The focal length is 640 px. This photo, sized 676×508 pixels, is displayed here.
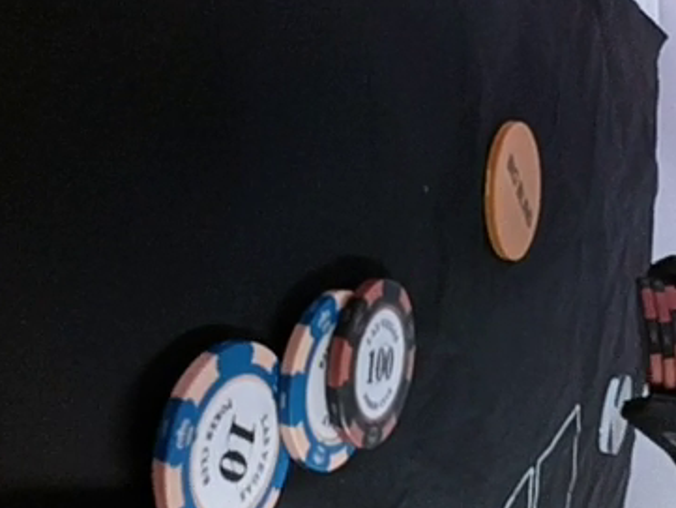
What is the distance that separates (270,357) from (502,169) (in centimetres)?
11.6

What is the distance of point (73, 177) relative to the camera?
3.31 inches

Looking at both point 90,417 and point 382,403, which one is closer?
point 90,417

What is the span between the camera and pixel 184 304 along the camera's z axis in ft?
0.339

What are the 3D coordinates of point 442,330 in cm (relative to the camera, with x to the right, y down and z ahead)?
(3.0, 2.2, 18.1)

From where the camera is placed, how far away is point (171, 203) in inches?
3.91

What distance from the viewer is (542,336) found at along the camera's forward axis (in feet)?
0.868

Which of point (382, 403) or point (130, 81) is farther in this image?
point (382, 403)

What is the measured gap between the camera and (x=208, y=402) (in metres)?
0.103

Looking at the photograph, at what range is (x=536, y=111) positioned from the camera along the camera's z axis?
0.232 m

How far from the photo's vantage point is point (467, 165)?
18.4 cm

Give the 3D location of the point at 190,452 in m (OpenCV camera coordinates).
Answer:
(-0.025, 0.032, 0.099)

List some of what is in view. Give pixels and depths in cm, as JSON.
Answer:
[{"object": "worktop", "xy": [124, 79], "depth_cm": 8.9}]

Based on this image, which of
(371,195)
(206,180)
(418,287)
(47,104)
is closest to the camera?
(47,104)

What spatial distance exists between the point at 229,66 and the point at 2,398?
0.209 feet

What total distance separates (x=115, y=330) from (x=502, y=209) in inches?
5.70

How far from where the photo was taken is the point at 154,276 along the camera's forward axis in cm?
9.8
